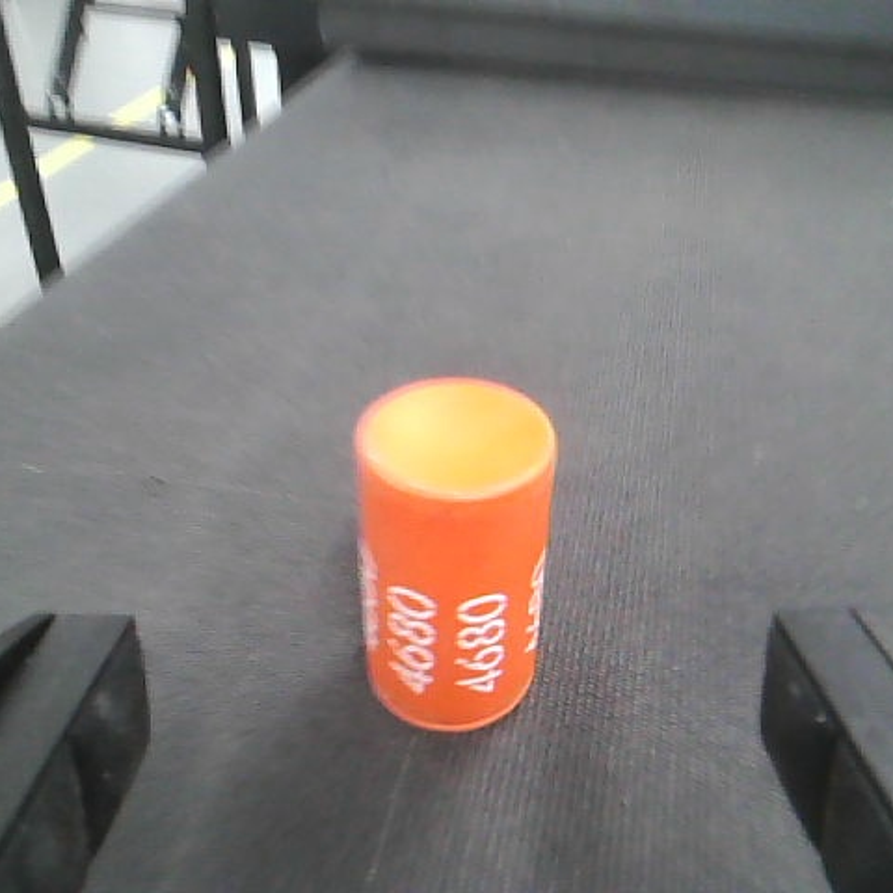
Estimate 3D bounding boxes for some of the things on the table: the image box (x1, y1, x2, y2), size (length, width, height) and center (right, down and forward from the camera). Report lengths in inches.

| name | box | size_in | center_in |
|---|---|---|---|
| orange cylinder | [355, 378, 556, 731] | [2.0, 1.6, 3.1] | [0.0, 1.0, 8.5] |

